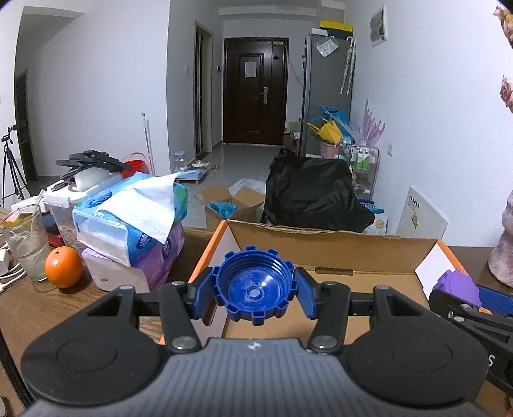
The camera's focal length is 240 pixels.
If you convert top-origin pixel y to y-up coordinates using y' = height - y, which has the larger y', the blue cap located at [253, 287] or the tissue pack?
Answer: the tissue pack
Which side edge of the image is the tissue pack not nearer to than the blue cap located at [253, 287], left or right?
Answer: right
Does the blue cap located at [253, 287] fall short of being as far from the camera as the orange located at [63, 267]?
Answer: yes
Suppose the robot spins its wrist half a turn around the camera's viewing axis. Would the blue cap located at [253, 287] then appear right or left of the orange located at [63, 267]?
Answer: left
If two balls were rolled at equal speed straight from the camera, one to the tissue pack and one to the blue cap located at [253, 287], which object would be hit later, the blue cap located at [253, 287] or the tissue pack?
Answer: the tissue pack
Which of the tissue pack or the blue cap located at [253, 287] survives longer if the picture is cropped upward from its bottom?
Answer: the tissue pack
